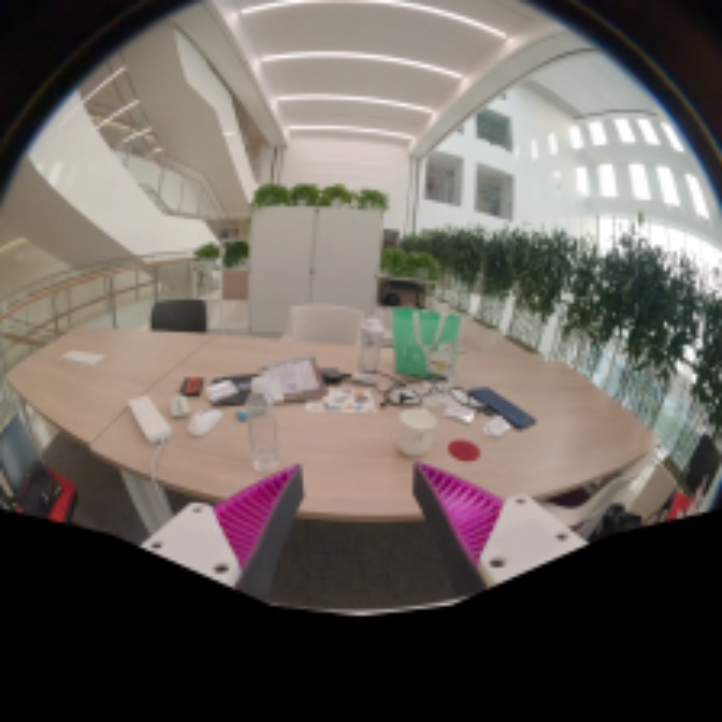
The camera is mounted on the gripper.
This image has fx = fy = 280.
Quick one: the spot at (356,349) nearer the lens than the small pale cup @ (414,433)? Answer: No.
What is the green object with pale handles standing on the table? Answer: A green carrier bag
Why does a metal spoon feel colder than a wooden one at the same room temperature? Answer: Metal conducts heat away from your hand faster than wood does.
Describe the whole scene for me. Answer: A cluttered wooden table stands in a bright, modern indoor space with white walls and strip lights on the ceiling. Bottles, a cup, cables, papers and a bag are spread over the table, and two gripper fingers with magenta ribbed pads reach in from the bottom. Behind it are a white cabinet topped with plants, a row of leafy greenery and a staircase.
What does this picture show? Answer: It shows a gripper's view of a wooden table scattered with everyday items in a bright, plant-filled building.
